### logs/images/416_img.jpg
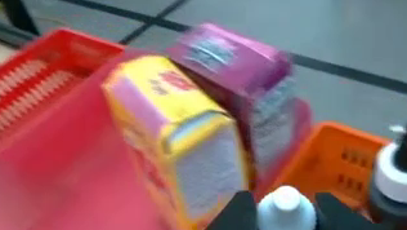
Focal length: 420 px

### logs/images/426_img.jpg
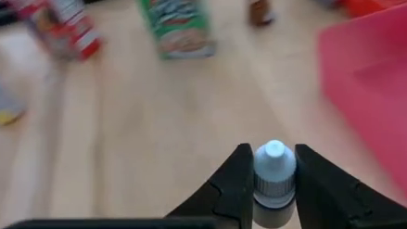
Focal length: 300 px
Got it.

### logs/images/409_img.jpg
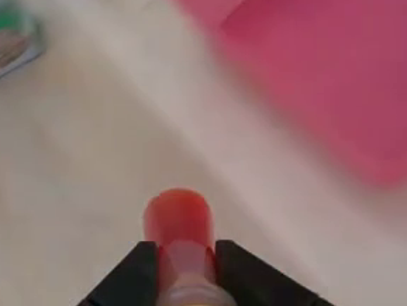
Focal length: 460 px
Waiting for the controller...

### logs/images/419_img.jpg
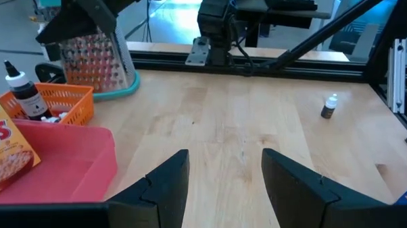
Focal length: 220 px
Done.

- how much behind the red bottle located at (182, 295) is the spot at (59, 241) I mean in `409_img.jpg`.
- 0.24m
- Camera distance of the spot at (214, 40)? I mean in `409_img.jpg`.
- 0.34m
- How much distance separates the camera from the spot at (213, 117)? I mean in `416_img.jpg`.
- 0.20m
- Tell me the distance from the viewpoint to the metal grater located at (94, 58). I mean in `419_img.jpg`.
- 0.45m
